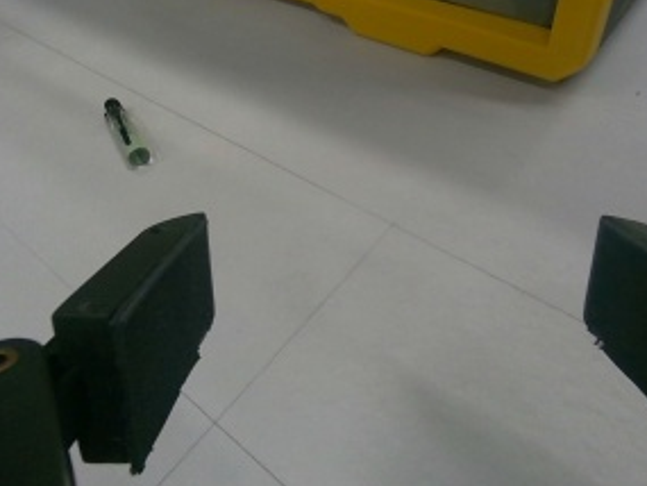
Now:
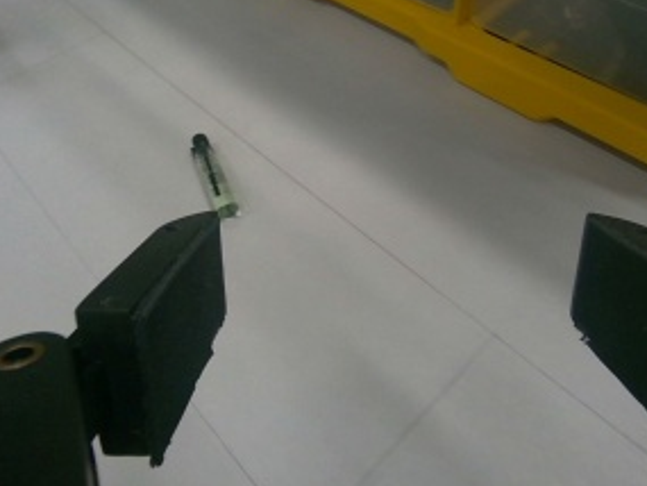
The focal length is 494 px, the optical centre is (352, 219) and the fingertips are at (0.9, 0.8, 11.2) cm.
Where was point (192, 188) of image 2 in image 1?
[108, 148]
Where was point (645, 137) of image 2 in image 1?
[515, 45]
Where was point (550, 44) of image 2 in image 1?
out of view
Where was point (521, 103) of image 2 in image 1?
[412, 40]
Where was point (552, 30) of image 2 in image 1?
out of view
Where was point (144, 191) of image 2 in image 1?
[59, 155]
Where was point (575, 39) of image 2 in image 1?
out of view
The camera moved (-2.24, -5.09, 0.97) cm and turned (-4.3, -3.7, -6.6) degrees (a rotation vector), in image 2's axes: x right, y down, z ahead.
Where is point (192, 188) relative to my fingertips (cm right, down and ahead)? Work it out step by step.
Same point in image 1: (108, 148)
Lens distortion: small
Without the rotation = (108, 148) rotated by (4.3, 3.7, 6.6) degrees = (155, 87)
Disparity in y = 87 - 188 = -101 px
Pixels from centre = 87 - 219 = -132 px
Depth = (focal length * move down - pixels from centre * move ahead) / disparity = (494 * (-5.09) - (-132) * 0.97) / (-101) = (-2514.46 - (-128.04)) / (-101) = -2386.42 / (-101) = 23.6 cm
Right of the camera = (x - centre x) * depth / focal length = (192 - 352) * 23.6 / 494 = -7.6 cm
Down from the camera = (y - centre y) * depth / focal length = (188 - 219) * 23.6 / 494 = -1.5 cm
Offset = (right, down, depth) - fingertips = (-7.6, -1.5, 23.6) - (0.9, 0.8, 11.2) = (-8.5, -2.3, 12.4) cm
If I closed now, would that point be between the fingertips? no
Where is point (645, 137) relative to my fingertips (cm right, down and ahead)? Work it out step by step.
Same point in image 1: (515, 45)
Lens distortion: small
Without the rotation = (515, 45) rotated by (4.3, 3.7, 6.6) degrees = (579, 20)
Disparity in y = 20 - 137 = -117 px
Pixels from centre = 20 - 219 = -199 px
Depth = (focal length * move down - pixels from centre * move ahead) / disparity = (494 * (-5.09) - (-199) * 0.97) / (-117) = (-2514.46 - (-193.03)) / (-117) = -2321.43 / (-117) = 19.8 cm
Right of the camera ~ 11.9 cm
Down from the camera ~ -3.3 cm
Offset = (right, down, depth) - fingertips = (11.9, -3.3, 19.8) - (0.9, 0.8, 11.2) = (11.0, -4.1, 8.6) cm
If I closed now, would that point be between the fingertips? no
